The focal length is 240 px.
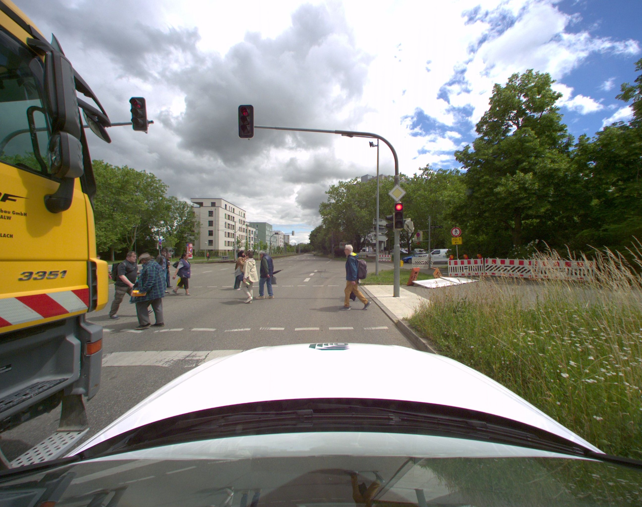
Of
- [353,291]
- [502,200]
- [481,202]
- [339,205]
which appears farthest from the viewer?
[339,205]

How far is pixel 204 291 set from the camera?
382 inches

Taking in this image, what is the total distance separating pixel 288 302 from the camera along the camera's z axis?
749 centimetres

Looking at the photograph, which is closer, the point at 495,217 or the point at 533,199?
the point at 533,199

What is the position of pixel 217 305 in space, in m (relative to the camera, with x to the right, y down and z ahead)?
(-3.29, 1.60, 7.34)

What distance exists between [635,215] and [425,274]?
30.8ft

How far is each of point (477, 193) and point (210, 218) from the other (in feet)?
236

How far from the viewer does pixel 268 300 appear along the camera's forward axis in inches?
313

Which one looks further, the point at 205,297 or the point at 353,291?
the point at 205,297

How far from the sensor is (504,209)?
13.7 m

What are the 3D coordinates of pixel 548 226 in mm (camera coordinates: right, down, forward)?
(13820, -1539, 14888)

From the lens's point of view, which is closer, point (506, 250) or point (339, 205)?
point (506, 250)

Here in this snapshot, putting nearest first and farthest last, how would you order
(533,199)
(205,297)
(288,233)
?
(205,297) < (533,199) < (288,233)

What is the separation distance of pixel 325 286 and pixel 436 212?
96.0ft

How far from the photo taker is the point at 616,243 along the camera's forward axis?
12.9 m

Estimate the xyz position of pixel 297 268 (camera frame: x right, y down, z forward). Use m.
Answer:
(-2.67, 1.52, 22.69)

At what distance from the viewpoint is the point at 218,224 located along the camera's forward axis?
71.6 metres

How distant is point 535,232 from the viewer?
49.1 feet

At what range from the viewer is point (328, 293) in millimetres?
9106

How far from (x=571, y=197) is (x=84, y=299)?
59.4 feet

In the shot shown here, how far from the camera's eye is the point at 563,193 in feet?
40.3

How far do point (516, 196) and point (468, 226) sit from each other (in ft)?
27.0

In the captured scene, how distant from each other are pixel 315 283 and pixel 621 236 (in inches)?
616
